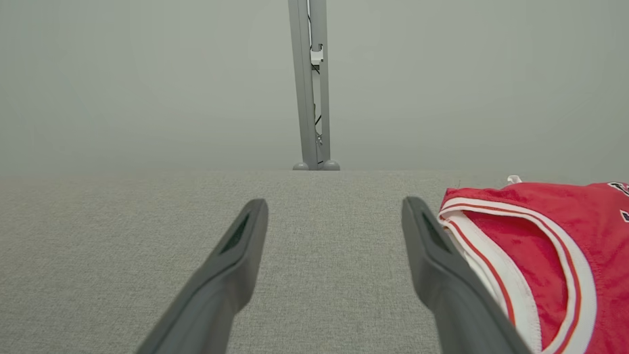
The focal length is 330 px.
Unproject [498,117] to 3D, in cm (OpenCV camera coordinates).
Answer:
(39.7, -12.9, 70.3)

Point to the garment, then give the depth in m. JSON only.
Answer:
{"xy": [609, 281], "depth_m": 0.213}

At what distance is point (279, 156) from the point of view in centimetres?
79.4

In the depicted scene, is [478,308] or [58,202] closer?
[478,308]

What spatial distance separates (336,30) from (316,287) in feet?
1.783

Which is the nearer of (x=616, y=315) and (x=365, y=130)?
(x=616, y=315)

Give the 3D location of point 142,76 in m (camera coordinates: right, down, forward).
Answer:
(-0.370, -0.216, 0.732)

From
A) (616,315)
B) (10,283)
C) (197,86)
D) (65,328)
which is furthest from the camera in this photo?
(197,86)

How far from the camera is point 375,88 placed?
70.6cm

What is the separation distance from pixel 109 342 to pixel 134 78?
63.5 cm

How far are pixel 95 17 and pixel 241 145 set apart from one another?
0.382 metres

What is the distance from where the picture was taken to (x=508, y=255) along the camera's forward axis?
24.5cm

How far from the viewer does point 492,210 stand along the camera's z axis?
276 mm

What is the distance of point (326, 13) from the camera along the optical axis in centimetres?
65.1

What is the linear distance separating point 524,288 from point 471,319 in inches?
7.57

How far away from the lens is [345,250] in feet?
1.048

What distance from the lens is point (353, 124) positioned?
0.750 m

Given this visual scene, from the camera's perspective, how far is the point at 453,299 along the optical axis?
0.240 ft
